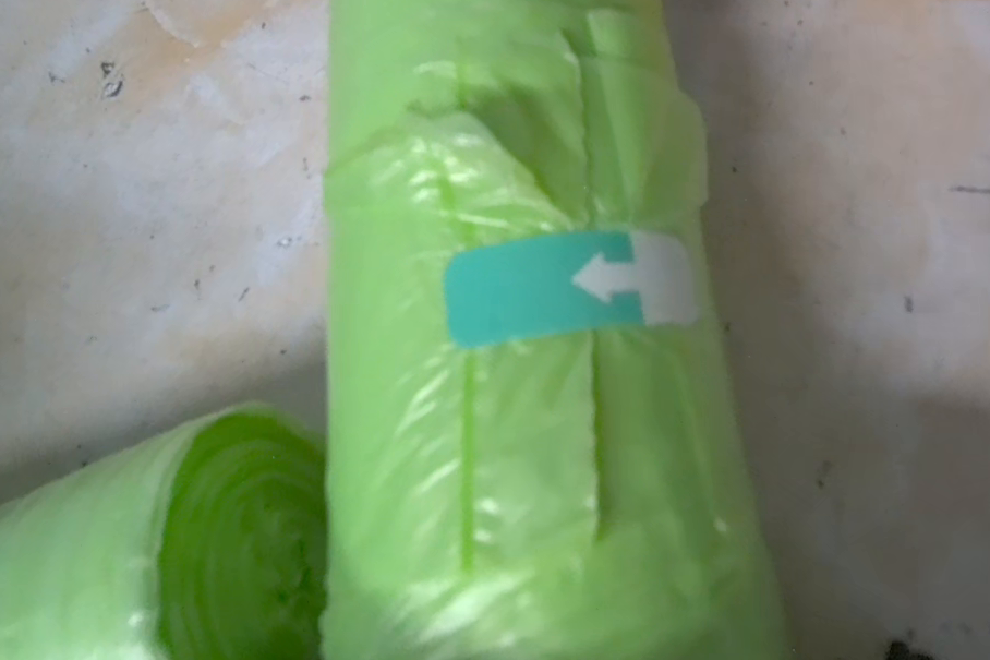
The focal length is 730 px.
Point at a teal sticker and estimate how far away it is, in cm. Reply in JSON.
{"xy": [558, 284], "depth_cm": 7.9}
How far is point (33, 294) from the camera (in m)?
0.158
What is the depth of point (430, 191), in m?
0.084
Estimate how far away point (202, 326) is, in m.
0.144
